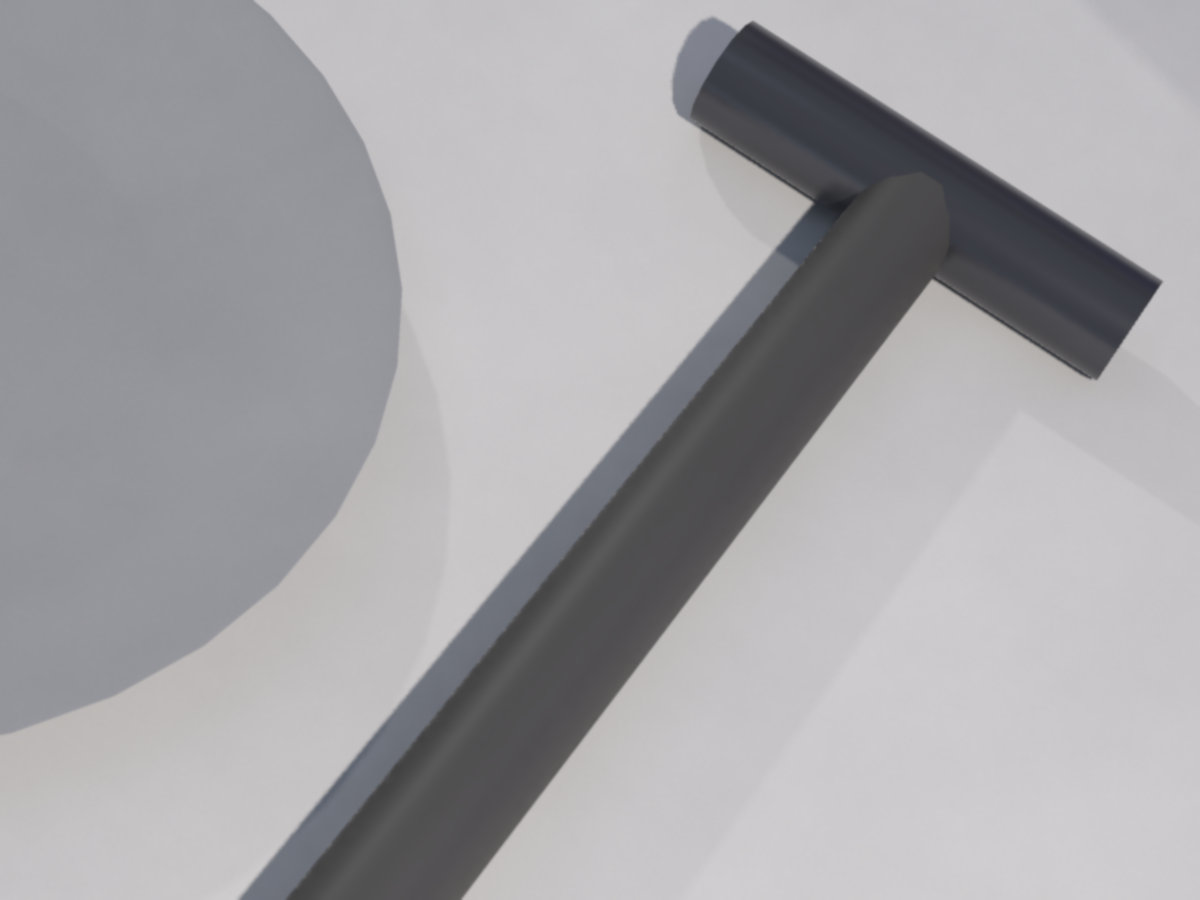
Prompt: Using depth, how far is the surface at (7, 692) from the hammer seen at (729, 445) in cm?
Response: ~15.2 cm.

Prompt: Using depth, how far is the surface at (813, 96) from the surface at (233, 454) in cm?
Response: ~16.1 cm.

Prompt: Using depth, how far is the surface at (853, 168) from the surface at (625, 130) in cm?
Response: ~5.5 cm.

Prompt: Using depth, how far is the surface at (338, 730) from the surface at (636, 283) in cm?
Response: ~13.3 cm.

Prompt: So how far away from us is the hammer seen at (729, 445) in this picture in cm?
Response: ~53.6 cm.

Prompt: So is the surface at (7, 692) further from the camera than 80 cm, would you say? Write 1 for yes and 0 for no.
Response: 0

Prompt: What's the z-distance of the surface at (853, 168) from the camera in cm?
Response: ~59.3 cm.

